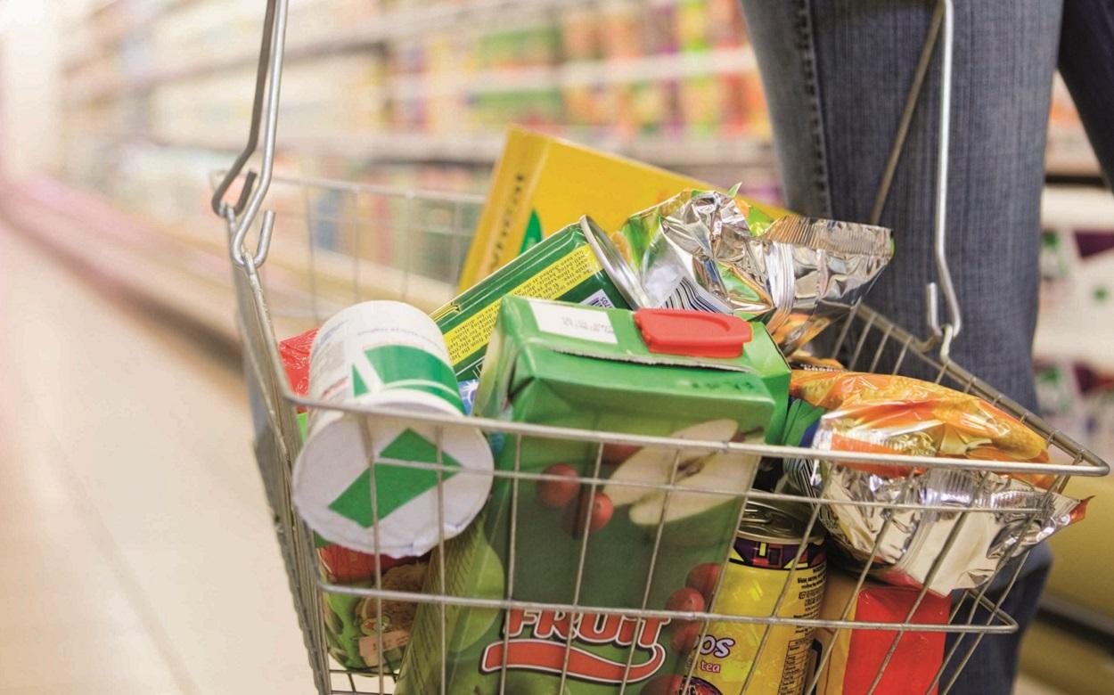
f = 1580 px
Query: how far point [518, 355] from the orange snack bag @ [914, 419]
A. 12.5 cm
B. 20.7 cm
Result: B
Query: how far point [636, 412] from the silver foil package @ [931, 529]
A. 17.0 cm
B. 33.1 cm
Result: A
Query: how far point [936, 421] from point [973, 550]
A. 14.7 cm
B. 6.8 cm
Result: B
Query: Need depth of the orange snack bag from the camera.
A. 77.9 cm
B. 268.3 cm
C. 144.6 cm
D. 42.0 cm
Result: A
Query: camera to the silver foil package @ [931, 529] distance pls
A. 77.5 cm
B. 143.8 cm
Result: A
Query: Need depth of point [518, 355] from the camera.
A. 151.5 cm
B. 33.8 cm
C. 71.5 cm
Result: C
